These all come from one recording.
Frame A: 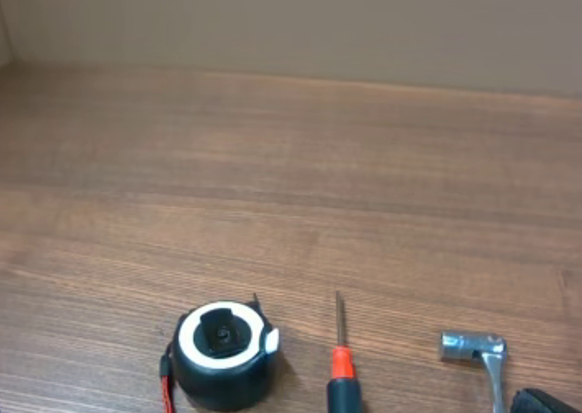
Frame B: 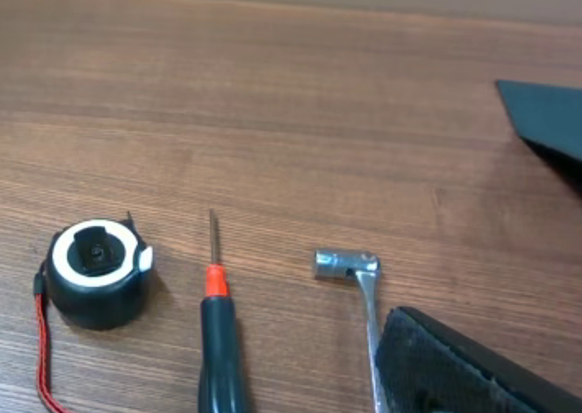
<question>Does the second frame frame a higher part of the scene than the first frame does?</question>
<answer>No</answer>
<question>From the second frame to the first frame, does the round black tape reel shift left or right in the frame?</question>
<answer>Right</answer>
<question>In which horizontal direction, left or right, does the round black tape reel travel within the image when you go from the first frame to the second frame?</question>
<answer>Left</answer>
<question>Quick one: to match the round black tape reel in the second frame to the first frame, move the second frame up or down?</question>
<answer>Down</answer>
